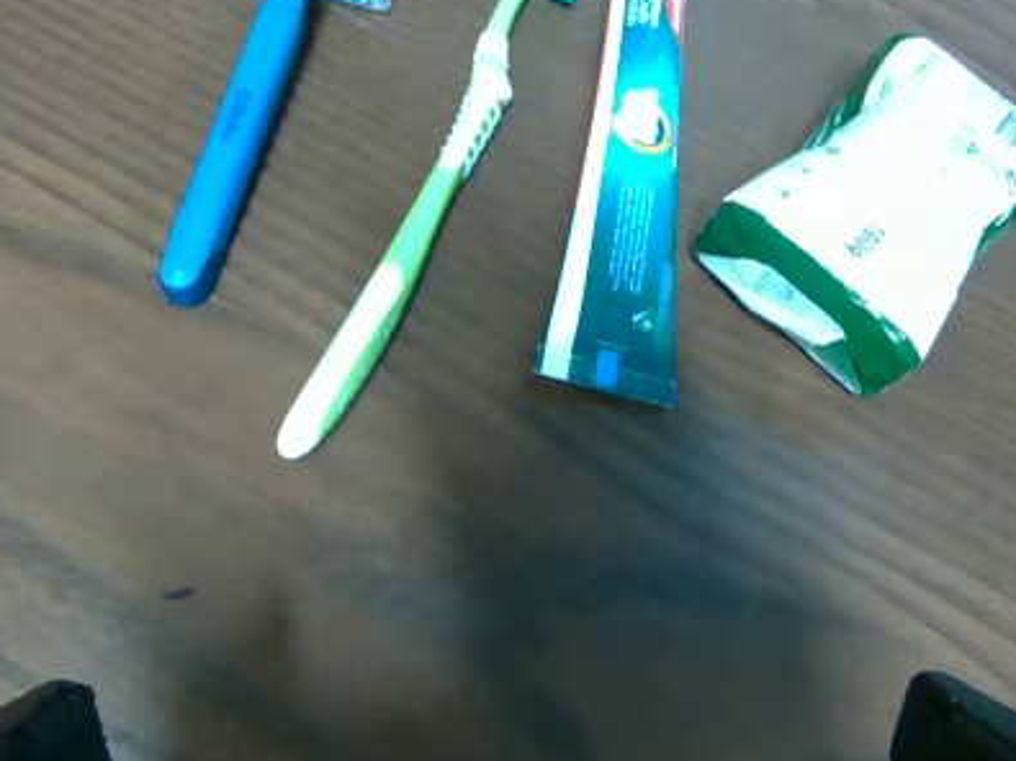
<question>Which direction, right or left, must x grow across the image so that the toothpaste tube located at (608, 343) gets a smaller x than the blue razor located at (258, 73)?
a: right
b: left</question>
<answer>b</answer>
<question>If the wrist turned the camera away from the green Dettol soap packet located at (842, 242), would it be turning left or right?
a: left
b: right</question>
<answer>a</answer>
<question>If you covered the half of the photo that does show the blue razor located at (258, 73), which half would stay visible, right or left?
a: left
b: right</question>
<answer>b</answer>
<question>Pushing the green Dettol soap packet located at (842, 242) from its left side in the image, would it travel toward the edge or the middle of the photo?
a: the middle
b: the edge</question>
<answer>b</answer>
